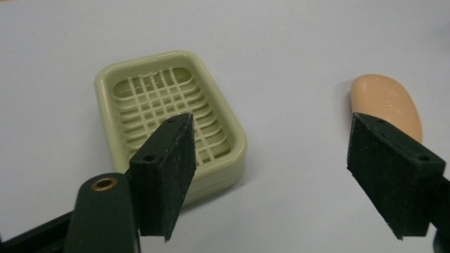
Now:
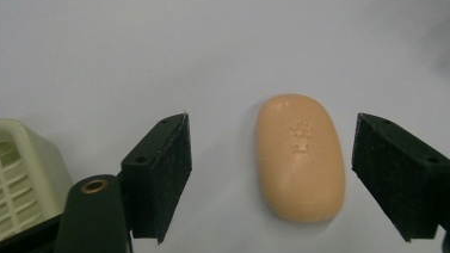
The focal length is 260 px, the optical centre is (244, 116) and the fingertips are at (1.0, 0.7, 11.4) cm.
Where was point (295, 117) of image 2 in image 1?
[381, 92]
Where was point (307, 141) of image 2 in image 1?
[392, 112]
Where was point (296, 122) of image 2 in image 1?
[382, 96]
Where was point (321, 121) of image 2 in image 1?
[403, 97]
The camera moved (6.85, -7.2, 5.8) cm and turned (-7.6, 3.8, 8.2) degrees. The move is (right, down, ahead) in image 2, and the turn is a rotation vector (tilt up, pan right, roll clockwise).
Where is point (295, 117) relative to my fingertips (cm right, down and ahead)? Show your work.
Match in image 1: (381, 92)
Lens distortion: small
Corrected for the turn = (381, 92) rotated by (7.6, -3.8, -8.2) degrees = (356, 40)
Disparity in y = 40 − 117 = -77 px
Pixels from centre = 40 − 116 = -76 px
Depth = (focal length × move down − pixels from centre × move ahead) / disparity = (260 × (-7.2) − (-76) × 5.8) / (-77) = (-1872 − (-440.8)) / (-77) = -1431.2 / (-77) = 18.6 cm
Right of the camera = (x − centre x) × depth / focal length = (295 − 244) × 18.6 / 260 = 3.6 cm
Down from the camera = (y − centre y) × depth / focal length = (117 − 116) × 18.6 / 260 = 0.1 cm
Offset = (right, down, depth) − fingertips = (3.6, 0.1, 18.6) − (1.0, 0.7, 11.4) = (2.6, -0.6, 7.2) cm
Between the fingers? no
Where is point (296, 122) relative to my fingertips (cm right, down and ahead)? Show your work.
Match in image 1: (382, 96)
Lens distortion: small
Corrected for the turn = (382, 96) rotated by (7.6, -3.8, -8.2) degrees = (357, 44)
Disparity in y = 44 − 122 = -78 px
Pixels from centre = 44 − 116 = -72 px
Depth = (focal length × move down − pixels from centre × move ahead) / disparity = (260 × (-7.2) − (-72) × 5.8) / (-78) = (-1872 − (-417.6)) / (-78) = -1454.4 / (-78) = 18.6 cm
Right of the camera = (x − centre x) × depth / focal length = (296 − 244) × 18.6 / 260 = 3.7 cm
Down from the camera = (y − centre y) × depth / focal length = (122 − 116) × 18.6 / 260 = 0.4 cm
Offset = (right, down, depth) − fingertips = (3.7, 0.4, 18.6) − (1.0, 0.7, 11.4) = (2.7, -0.3, 7.2) cm
Between the fingers? no
